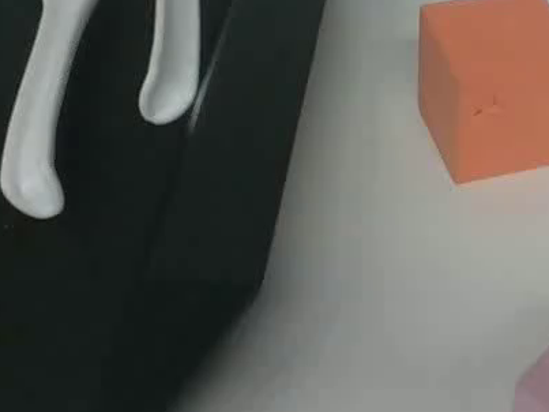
Relative to the camera, the spot at pixel column 180, row 56 sits at a depth of 346 millimetres.
The spot at pixel column 301, row 164 has a depth from the camera of 345 millimetres.
Along the camera's viewing axis, the spot at pixel column 120, row 326 is 292 millimetres out.
From the viewpoint of this photo, the spot at pixel column 236, row 373 is 295 millimetres away.
